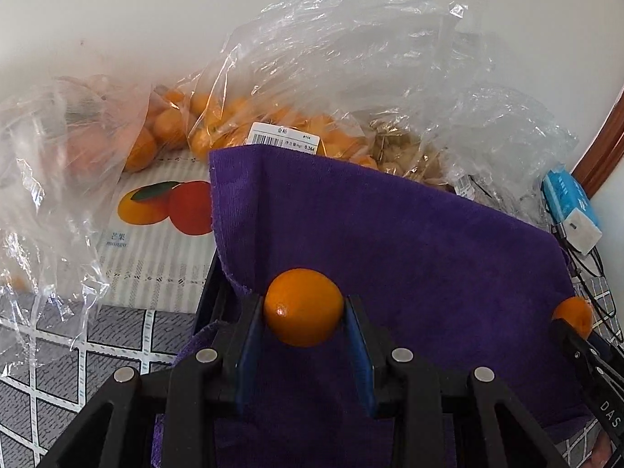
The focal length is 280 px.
Q1. To bring the purple towel located at (465, 284) to the round orange fruit located at (303, 304), is the motion to the right or to the left in the image?
A1. left

Q2. So to get the round orange fruit located at (303, 304) to the purple towel located at (465, 284), are we moving it closer to the camera or farther from the camera?
A2. farther

Q3. Is the round orange fruit located at (303, 304) narrow enough to be grasped by fingers that can open only to 2 cm?
A3. no

